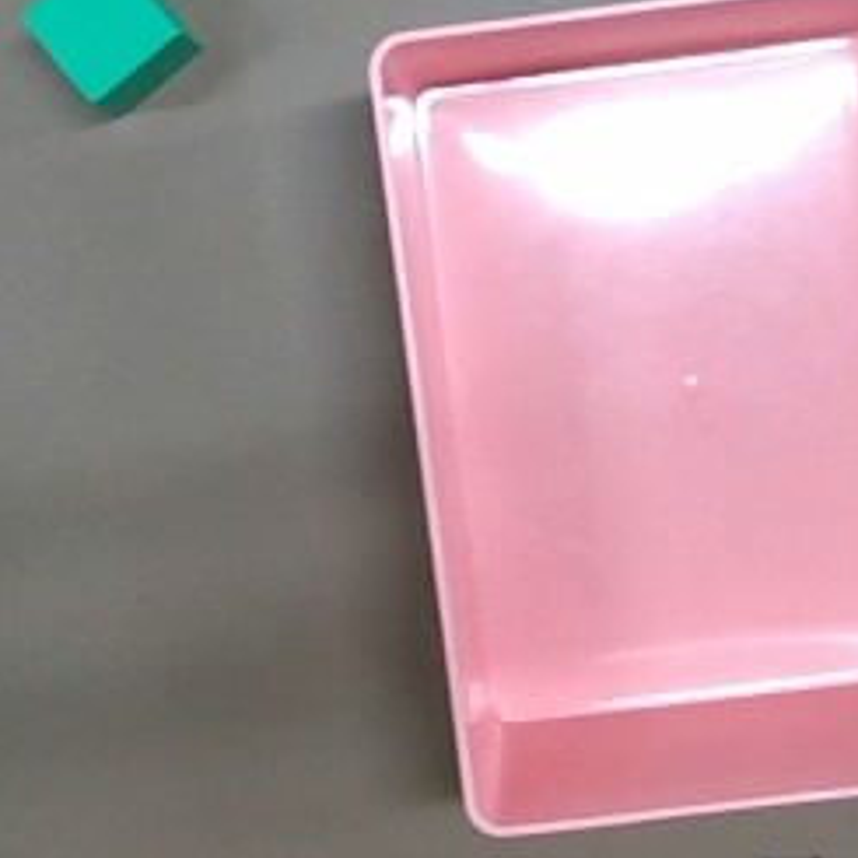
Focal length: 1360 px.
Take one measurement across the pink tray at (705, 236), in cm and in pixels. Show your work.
Physical size: about 32.4 cm
Edge pixels: (683, 3), (783, 799)
Size in pixels = sqrt((783 - 683)^2 + (799 - 3)^2) = 802 px
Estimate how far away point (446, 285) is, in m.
0.622
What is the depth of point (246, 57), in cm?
61.4
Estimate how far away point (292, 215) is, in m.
0.622
